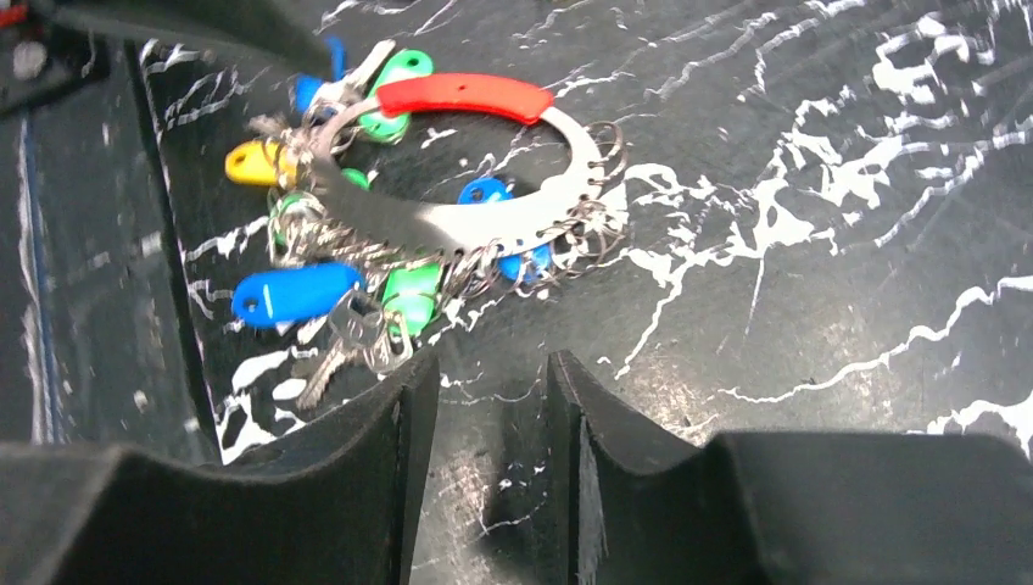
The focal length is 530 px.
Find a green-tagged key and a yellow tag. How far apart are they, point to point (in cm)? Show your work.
Green-tagged key: at (411, 287), depth ≈ 21.2 cm
Yellow tag: at (249, 163), depth ≈ 24.5 cm
Gap in the image plane ≈ 10.1 cm
Depth gap = 24.5 − 21.2 = 3.3 cm
Total distance = √(gap in the image plane² + depth gap²) = √(10.1² + 3.3²) = 10.6 cm
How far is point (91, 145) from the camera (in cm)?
27.6
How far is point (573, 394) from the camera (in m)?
0.105
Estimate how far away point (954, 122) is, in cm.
20.6
